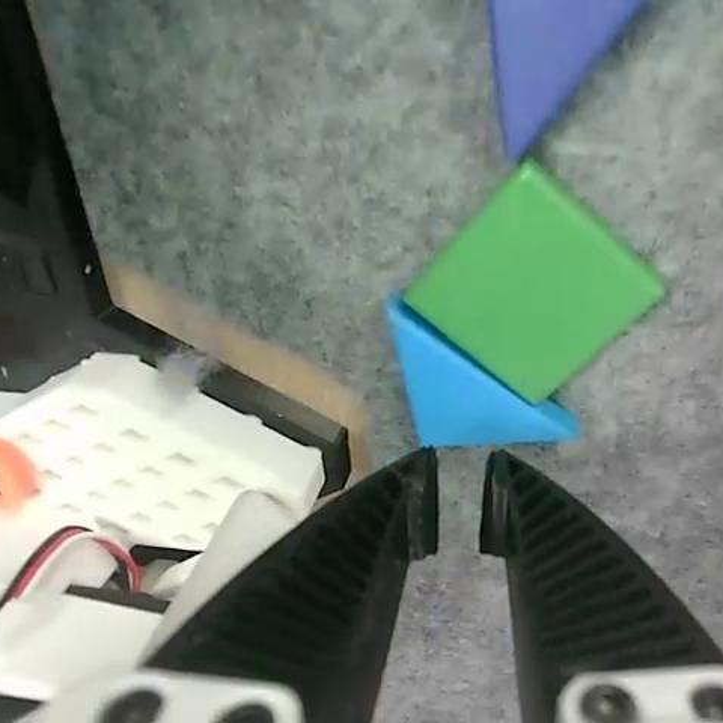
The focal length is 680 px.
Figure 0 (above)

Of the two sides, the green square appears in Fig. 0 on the right.
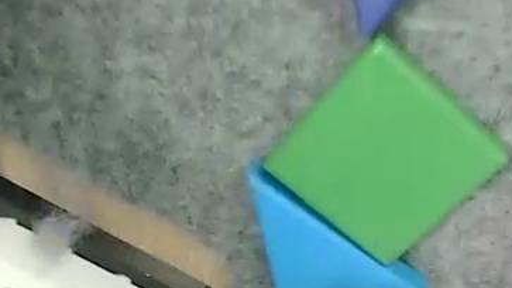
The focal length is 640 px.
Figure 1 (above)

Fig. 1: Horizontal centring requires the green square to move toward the left.
